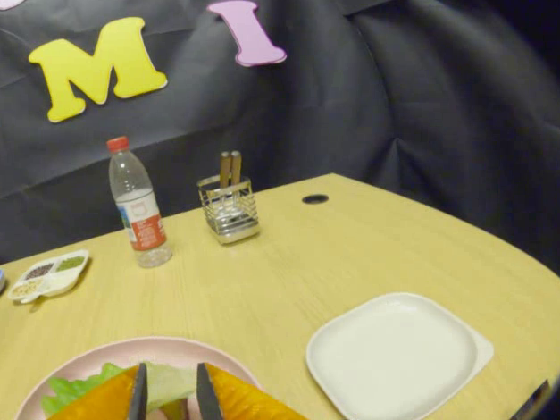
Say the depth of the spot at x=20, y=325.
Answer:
Approximately 25.0 centimetres.
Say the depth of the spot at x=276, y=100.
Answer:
Approximately 84.5 centimetres.
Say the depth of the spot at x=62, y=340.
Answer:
Approximately 23.2 centimetres.
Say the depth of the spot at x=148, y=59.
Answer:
Approximately 66.1 centimetres.
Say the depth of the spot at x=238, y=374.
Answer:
Approximately 17.3 centimetres.
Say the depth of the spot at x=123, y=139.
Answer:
Approximately 37.6 centimetres.
